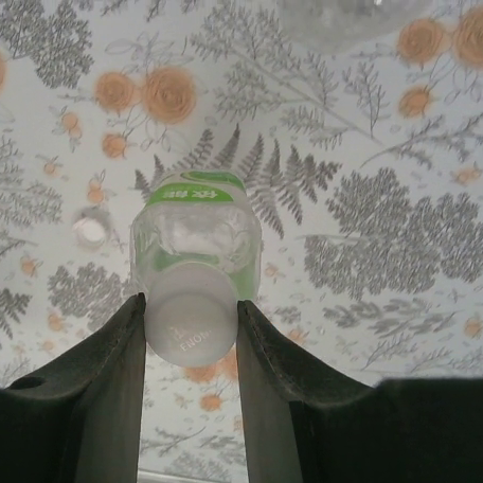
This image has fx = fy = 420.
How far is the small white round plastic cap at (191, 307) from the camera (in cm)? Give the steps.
Real span ≈ 3.6 cm
Opposite edges: (191, 262), (191, 367)
Apparent span = 367 − 262 = 105 px
Distance from the camera = focal length × real span / apparent span = 420 × 3.6 / 105 = 14.4 cm
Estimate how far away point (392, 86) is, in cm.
28.9
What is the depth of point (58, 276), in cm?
37.0
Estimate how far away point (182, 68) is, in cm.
30.0
